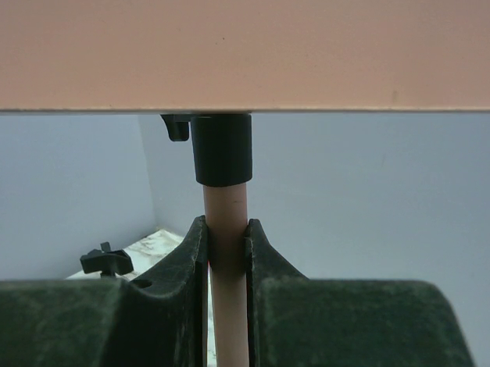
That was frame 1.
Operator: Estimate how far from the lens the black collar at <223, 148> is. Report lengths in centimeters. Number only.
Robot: 11.4
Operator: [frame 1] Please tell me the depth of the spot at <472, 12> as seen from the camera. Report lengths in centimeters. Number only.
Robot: 7.6
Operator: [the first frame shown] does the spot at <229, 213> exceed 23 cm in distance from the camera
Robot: No.
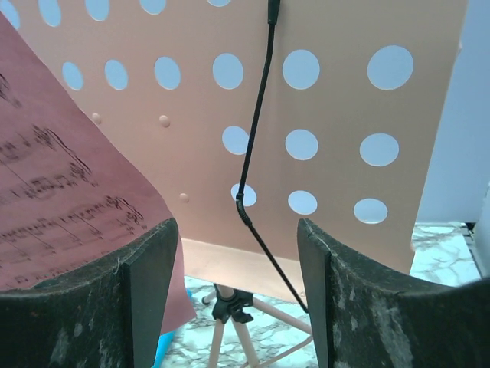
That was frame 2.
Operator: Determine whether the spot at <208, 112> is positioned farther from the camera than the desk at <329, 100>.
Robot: Yes.
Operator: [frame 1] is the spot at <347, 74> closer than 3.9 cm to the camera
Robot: No.
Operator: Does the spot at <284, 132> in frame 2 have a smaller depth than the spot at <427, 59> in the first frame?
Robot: No.
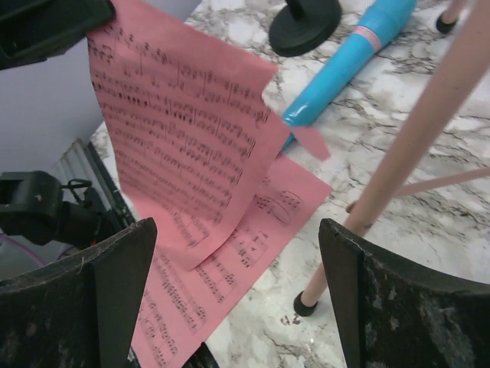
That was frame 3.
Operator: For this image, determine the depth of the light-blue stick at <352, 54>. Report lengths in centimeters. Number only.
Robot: 32.9
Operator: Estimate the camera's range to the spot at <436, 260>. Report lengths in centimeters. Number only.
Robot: 24.3
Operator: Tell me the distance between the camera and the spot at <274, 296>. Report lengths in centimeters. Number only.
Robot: 30.2
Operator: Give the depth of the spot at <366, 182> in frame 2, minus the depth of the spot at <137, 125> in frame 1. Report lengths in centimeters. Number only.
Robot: -69.6
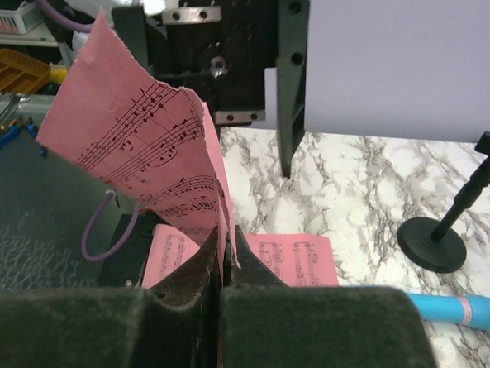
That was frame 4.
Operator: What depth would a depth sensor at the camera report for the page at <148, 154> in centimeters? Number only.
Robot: 14.3
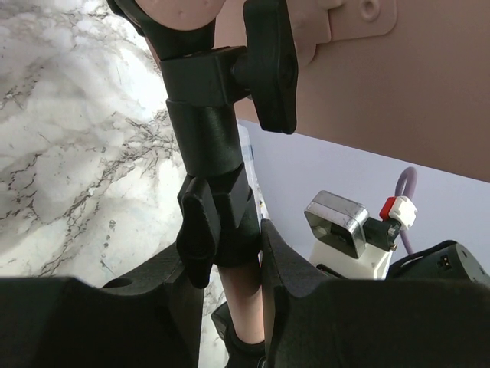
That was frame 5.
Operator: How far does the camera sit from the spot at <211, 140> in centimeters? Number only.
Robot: 9.7
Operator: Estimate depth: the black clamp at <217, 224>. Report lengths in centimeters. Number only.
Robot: 9.9
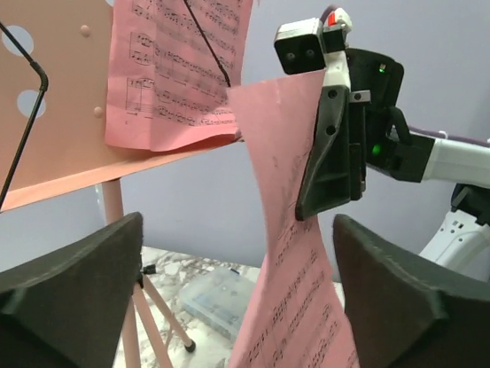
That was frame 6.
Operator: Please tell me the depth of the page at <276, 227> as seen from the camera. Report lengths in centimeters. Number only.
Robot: 22.9
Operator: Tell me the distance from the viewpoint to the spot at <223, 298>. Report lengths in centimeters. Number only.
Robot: 76.5
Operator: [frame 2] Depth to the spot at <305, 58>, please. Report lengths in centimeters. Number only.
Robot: 15.1
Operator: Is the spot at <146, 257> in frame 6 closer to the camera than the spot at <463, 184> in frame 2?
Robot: No.
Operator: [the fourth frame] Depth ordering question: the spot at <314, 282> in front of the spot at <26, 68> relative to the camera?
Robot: Yes.
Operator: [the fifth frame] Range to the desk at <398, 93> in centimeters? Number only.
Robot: 10.4
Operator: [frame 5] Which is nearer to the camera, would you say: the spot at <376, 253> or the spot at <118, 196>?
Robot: spot at <376, 253>
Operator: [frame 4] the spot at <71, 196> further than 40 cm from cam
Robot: Yes.
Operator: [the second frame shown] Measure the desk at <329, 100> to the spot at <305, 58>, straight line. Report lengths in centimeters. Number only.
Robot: 2.5
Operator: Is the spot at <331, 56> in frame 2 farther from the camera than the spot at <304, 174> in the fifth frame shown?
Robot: No.
